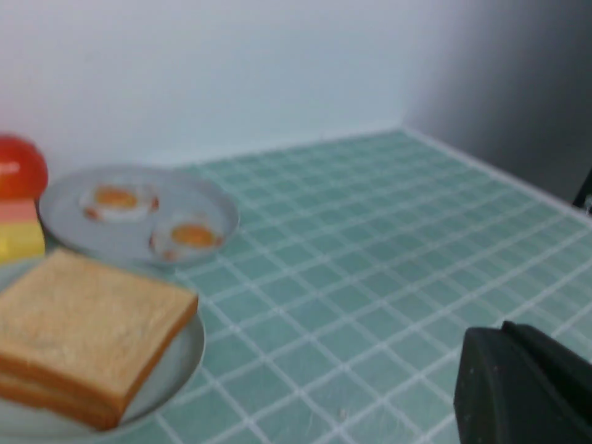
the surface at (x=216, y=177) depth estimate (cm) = 71.1
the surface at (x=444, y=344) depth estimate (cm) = 50.6
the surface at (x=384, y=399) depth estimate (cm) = 42.4
